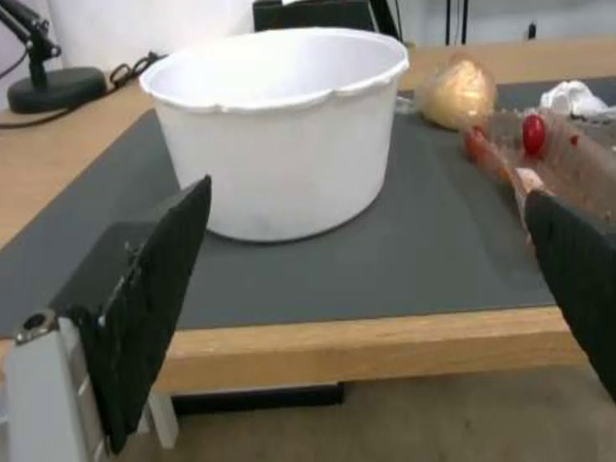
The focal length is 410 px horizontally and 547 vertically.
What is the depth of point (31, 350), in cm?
6.9
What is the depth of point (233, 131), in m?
0.277
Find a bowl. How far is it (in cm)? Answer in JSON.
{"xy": [281, 126], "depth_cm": 27.6}
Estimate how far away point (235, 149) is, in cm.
28.5
